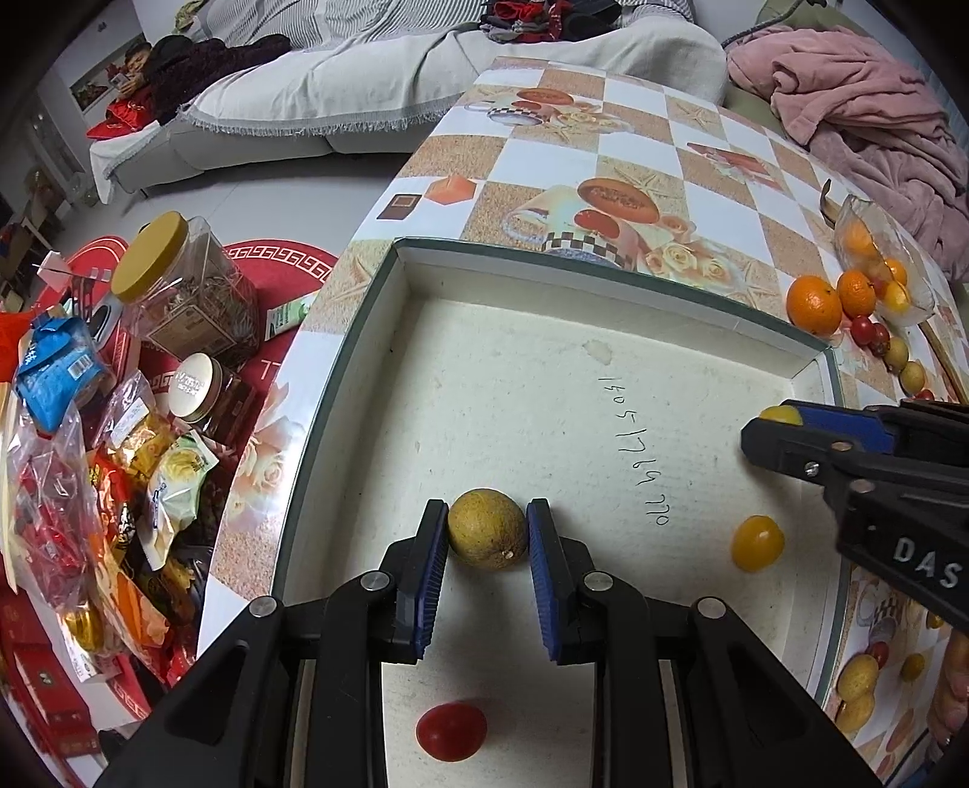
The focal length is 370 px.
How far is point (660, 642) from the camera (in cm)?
6.2
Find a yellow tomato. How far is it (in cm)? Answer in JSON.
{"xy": [757, 543], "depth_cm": 11.2}
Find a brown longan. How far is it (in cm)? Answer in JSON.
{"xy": [486, 537], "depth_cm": 10.5}
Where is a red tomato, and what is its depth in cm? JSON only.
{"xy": [452, 731], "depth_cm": 8.7}
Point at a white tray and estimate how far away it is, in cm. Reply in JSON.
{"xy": [545, 267], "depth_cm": 13.9}
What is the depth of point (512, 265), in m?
0.143
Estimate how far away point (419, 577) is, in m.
0.077
